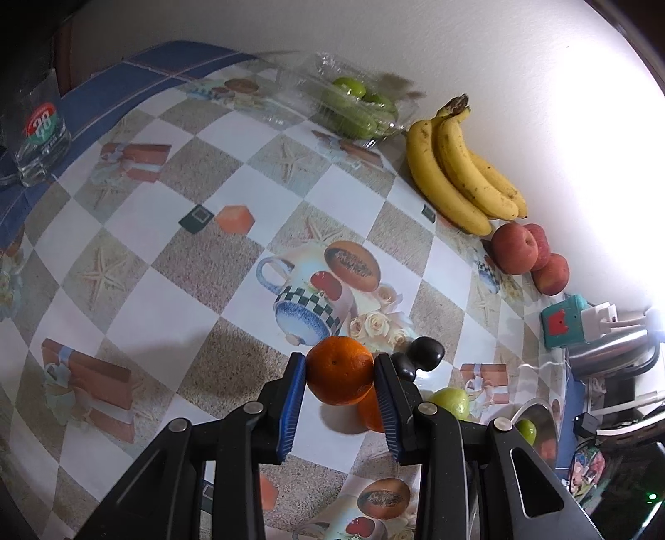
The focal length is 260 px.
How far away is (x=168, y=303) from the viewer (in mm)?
144

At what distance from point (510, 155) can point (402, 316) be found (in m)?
0.331

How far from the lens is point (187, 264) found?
15.7cm

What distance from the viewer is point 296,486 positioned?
0.136 m

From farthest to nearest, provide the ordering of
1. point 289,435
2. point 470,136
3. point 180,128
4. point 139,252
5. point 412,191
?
1. point 470,136
2. point 412,191
3. point 180,128
4. point 139,252
5. point 289,435

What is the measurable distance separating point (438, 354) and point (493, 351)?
11.9 cm

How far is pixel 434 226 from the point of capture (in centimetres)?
27.0

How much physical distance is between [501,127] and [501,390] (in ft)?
1.215

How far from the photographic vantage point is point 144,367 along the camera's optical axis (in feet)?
0.409

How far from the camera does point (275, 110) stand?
0.791 feet

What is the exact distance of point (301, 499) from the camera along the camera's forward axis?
0.435ft

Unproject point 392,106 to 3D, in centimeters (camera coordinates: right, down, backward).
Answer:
(7.8, -26.1, -28.1)

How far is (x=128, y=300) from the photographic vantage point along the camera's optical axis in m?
0.132

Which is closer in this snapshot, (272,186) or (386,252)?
(272,186)

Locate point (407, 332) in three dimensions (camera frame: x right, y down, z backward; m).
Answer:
(0.061, 0.034, -0.211)

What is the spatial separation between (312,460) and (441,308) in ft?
0.580

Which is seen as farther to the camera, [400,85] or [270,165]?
[400,85]
